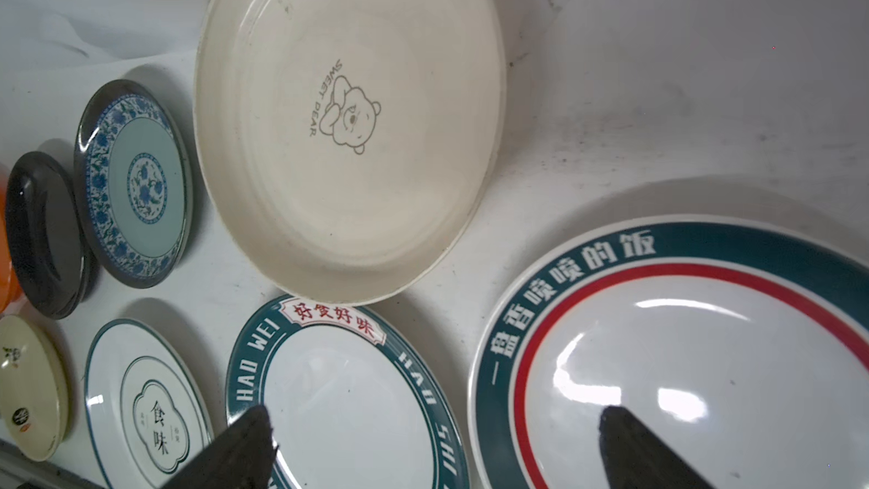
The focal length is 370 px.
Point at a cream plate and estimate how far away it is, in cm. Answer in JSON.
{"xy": [31, 387], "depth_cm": 42.2}
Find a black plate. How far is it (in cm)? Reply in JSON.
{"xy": [45, 238], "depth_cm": 37.6}
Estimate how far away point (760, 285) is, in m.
0.143
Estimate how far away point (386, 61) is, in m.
0.207
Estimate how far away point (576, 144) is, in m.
0.172
